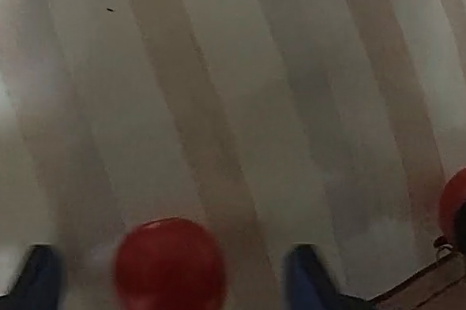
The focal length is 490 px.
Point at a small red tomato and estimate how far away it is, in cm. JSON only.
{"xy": [168, 266], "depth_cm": 12.0}
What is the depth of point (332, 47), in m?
0.132
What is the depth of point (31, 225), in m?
0.121
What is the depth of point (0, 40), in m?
0.121
